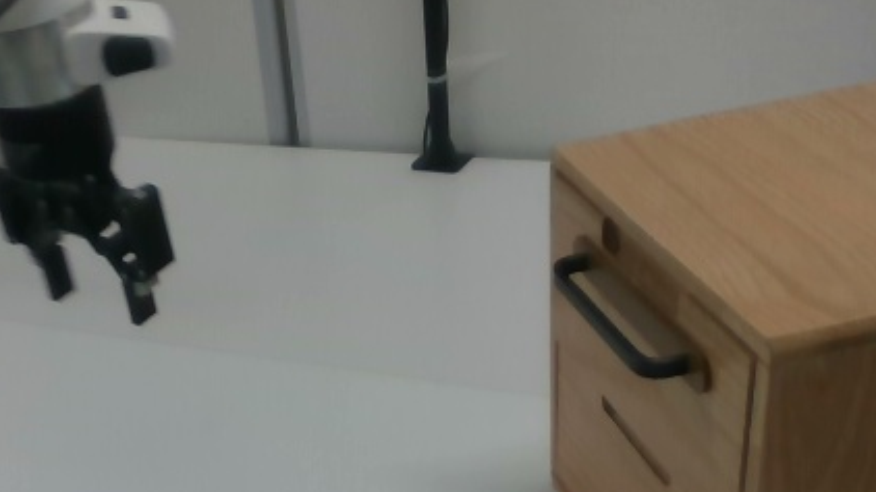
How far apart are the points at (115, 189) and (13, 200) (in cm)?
10.2
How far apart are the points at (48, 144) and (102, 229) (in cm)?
7.6
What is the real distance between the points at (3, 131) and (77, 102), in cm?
5.2
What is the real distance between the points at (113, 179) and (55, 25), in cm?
11.3
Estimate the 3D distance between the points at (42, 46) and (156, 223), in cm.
13.6
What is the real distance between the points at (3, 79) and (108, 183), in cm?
10.1
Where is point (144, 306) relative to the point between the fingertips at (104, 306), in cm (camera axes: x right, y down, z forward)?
3.2, 0.4, -4.1
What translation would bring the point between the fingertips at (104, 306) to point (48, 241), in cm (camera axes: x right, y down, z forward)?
-4.0, -4.6, -0.6
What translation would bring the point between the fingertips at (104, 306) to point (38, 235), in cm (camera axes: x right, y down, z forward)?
-4.2, -4.6, -3.3
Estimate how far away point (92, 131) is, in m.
0.81
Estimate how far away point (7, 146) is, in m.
0.81
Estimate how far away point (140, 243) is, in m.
0.82
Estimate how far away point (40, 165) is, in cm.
80.4
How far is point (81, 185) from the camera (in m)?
0.83
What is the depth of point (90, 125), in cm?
80.3
